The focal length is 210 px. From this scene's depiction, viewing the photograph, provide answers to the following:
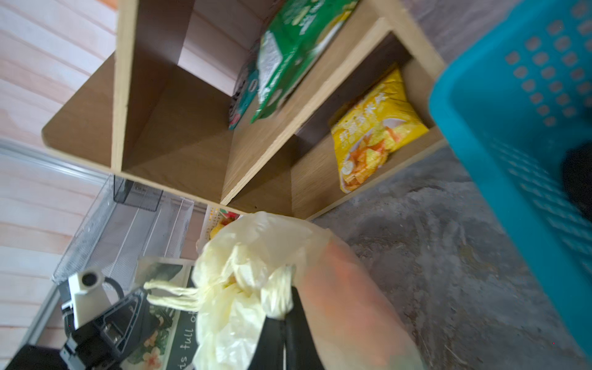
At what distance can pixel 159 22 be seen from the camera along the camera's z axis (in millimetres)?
203

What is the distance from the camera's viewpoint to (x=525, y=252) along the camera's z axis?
0.331ft

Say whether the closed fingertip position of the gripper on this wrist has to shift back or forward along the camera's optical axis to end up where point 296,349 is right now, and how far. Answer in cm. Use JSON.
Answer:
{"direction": "back", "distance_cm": 3.3}

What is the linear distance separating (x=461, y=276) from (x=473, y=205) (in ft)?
0.217

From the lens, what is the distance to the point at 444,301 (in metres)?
0.200

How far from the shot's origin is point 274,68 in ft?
0.667

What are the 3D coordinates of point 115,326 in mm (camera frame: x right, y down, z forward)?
(-235, 193, 293)

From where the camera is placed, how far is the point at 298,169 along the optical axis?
18.25 inches

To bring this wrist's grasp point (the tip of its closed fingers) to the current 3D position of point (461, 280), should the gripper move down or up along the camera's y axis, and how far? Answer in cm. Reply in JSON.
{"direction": "down", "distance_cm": 3.7}

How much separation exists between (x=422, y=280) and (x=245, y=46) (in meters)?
0.503

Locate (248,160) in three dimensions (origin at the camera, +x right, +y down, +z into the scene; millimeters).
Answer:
(-48, -27, 293)

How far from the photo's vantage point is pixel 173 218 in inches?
32.08

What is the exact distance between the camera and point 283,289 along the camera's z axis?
0.262 feet

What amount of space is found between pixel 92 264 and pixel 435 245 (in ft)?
2.834

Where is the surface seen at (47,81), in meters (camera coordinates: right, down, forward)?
(-0.609, -0.246, 0.539)

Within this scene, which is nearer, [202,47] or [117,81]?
[117,81]

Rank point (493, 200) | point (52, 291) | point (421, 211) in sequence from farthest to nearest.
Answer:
point (52, 291), point (421, 211), point (493, 200)

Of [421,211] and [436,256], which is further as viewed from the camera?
[421,211]

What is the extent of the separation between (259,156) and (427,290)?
0.752 ft

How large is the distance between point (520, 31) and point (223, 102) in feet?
1.438

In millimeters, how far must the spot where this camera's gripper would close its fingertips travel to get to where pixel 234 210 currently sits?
274

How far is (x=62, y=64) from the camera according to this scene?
0.509 m

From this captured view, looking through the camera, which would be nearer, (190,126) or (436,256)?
(436,256)

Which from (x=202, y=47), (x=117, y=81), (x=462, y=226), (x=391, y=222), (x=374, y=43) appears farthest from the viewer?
(x=202, y=47)

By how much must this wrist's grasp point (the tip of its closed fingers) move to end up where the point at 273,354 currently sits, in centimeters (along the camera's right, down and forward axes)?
(-0.1, -0.4, -3.5)

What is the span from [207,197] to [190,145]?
9.5 cm

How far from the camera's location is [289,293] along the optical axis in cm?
8.0
